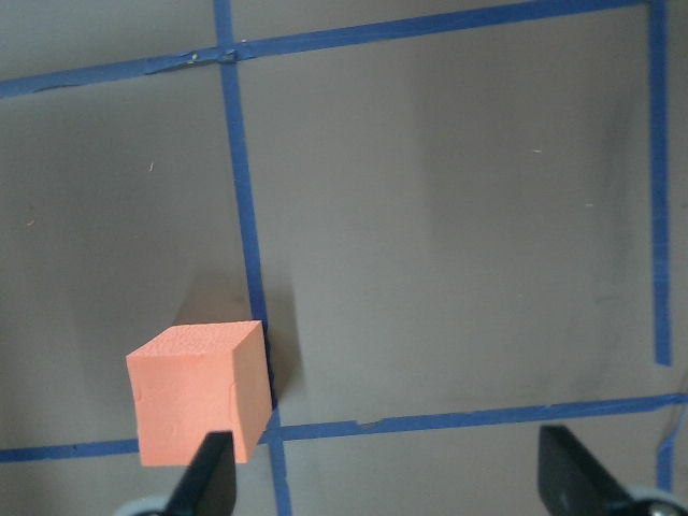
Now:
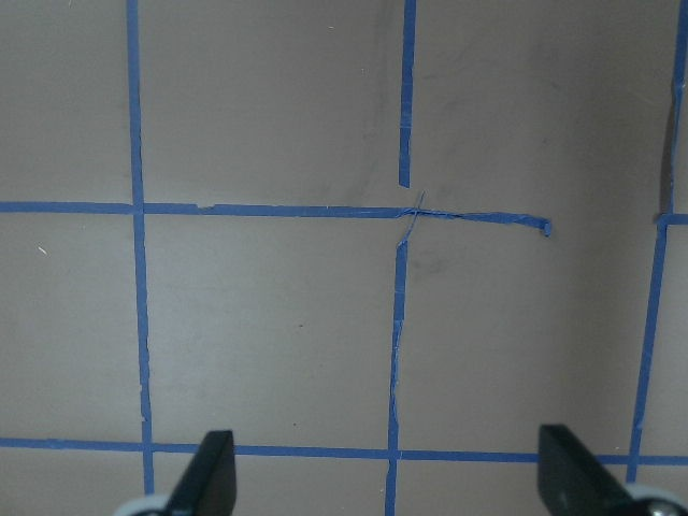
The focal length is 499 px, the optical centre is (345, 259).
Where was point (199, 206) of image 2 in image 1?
[360, 423]
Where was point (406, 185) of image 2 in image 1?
[667, 362]
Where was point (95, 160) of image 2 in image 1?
hidden
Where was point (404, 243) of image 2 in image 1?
[669, 446]
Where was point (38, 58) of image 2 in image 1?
[114, 248]
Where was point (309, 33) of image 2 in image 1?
[502, 165]
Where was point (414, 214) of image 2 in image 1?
[681, 403]
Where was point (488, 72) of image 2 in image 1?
out of view
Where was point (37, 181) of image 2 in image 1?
[130, 411]
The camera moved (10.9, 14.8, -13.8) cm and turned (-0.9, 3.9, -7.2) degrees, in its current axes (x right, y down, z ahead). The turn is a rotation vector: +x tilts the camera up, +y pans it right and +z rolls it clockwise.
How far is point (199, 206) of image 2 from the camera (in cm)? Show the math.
Match in image 1: (360, 423)
Lens distortion: small
With the camera's turn undone = (360, 423) rotated by (0.9, -3.9, 7.2) degrees = (306, 413)
Disparity in y = 413 − 206 = 207 px
Pixels from centre = 413 − 259 = 154 px
Depth = (focal length × move down − pixels from centre × move ahead) ÷ disparity = (499 × 14.8 − 154 × (-13.8)) ÷ 207 = (7385.2 − (-2125.2)) ÷ 207 = 9510.4 ÷ 207 = 45.9 cm
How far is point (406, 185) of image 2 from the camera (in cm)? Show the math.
Match in image 1: (667, 362)
Lens distortion: small
With the camera's turn undone = (667, 362) rotated by (0.9, -3.9, 7.2) degrees = (606, 386)
Disparity in y = 386 − 185 = 201 px
Pixels from centre = 386 − 259 = 127 px
Depth = (focal length × move down − pixels from centre × move ahead) ÷ disparity = (499 × 14.8 − 127 × (-13.8)) ÷ 201 = (7385.2 − (-1752.6)) ÷ 201 = 9137.8 ÷ 201 = 45.5 cm
